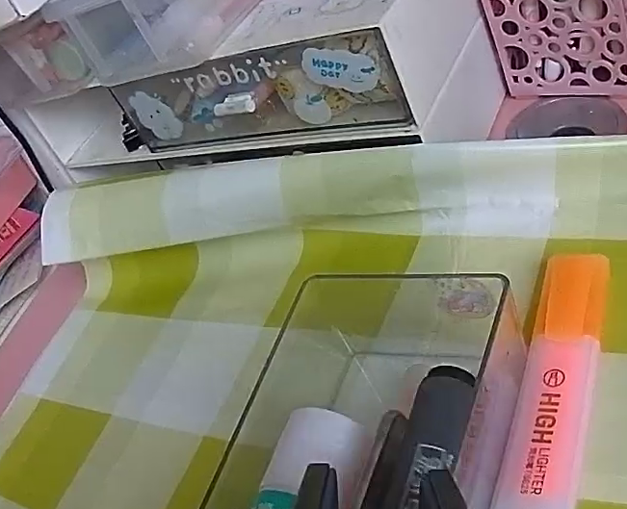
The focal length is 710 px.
Estimate the distance that separates the black marker at (435, 411) and the box at (397, 281). Use a full sentence. Answer: Between the black marker at (435, 411) and the box at (397, 281), the distance is 99 millimeters.
In this picture, how far from the camera is the box at (397, 281)? Use a full sentence. Answer: The camera is separated from the box at (397, 281) by 287 millimeters.
I need the actual distance from the point at (77, 393) to the drawer organiser at (252, 84), not the on-screen one. Use a full sentence. Answer: A string stretched from the point at (77, 393) to the drawer organiser at (252, 84) would measure 163 millimeters.
From the camera, how far is the drawer organiser at (252, 84)? Use a full sentence. Answer: The photo places the drawer organiser at (252, 84) at a depth of 289 millimeters.
From the orange highlighter at (561, 382), how far is the point at (76, 491)? Use a full sentence. Answer: The estimated distance from the point at (76, 491) to the orange highlighter at (561, 382) is 197 millimeters.
